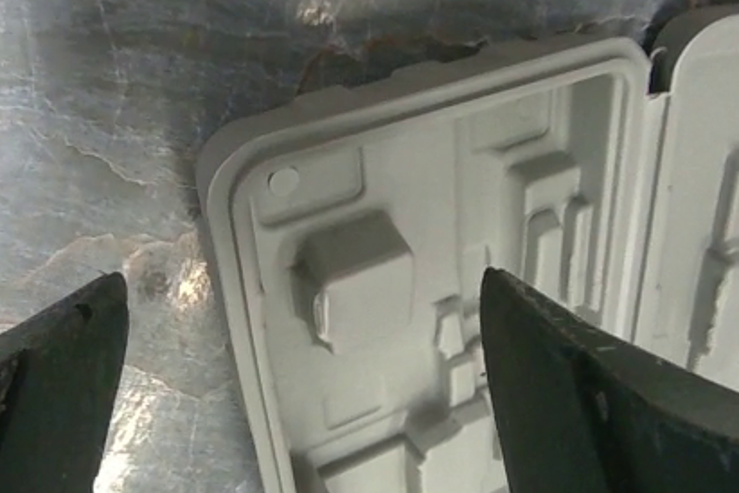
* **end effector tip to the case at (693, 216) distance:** 15.5 cm
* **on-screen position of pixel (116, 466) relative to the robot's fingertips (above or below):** below
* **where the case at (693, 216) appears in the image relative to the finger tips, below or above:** above
